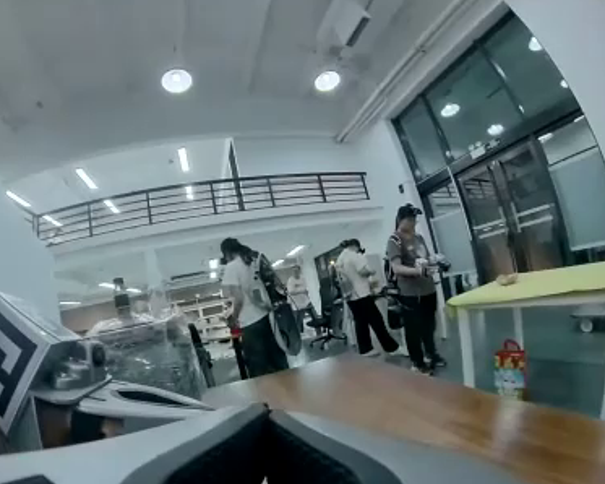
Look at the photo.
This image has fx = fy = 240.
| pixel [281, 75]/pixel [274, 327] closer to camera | pixel [274, 327] |
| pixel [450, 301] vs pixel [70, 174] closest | pixel [450, 301] |
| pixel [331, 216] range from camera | 5.1 m |
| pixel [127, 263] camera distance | 4.1 m |
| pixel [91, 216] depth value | 3.9 m |
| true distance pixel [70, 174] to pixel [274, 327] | 6.1 m |
